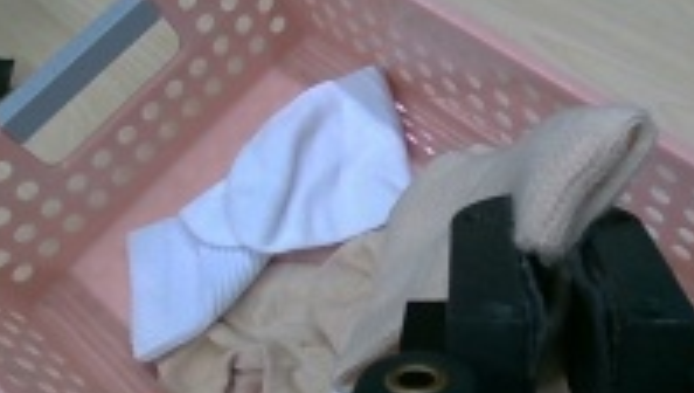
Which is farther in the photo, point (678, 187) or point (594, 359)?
point (678, 187)

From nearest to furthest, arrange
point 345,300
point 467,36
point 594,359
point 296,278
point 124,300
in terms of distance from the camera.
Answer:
point 594,359, point 467,36, point 345,300, point 296,278, point 124,300

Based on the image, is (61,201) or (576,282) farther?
(61,201)

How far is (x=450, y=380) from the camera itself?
71mm

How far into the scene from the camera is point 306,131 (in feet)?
1.18

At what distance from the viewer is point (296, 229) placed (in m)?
0.34

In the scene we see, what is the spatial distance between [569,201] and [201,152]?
310 millimetres

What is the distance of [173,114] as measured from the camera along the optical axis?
374 mm

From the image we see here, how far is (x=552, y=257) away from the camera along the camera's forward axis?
0.10 m

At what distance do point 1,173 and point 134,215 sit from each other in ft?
0.22

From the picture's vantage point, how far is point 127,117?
1.174 ft

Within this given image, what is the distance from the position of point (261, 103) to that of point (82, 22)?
0.13m

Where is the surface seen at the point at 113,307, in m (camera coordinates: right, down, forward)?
(-0.104, 0.051, 0.367)

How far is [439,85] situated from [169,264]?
14.4cm

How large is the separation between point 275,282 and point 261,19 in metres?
0.13

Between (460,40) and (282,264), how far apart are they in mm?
128

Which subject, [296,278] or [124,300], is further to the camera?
[124,300]

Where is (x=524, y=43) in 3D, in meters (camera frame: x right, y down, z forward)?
(0.090, -0.077, 0.377)

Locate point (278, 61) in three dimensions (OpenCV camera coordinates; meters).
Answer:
(-0.033, -0.069, 0.403)

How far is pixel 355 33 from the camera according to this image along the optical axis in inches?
14.32

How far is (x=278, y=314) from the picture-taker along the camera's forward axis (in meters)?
0.34

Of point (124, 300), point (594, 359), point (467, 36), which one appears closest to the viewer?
point (594, 359)

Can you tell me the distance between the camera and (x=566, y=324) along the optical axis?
97mm
